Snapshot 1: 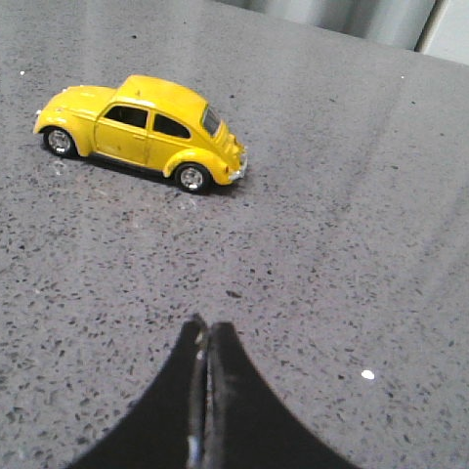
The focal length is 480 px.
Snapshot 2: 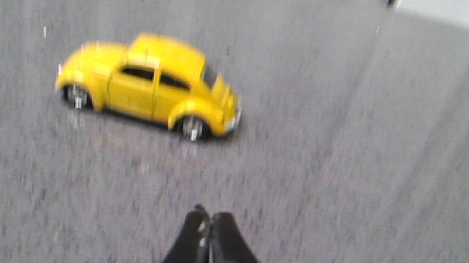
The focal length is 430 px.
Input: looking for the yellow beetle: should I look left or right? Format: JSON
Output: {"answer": "left"}
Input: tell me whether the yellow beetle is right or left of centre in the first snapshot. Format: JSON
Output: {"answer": "left"}
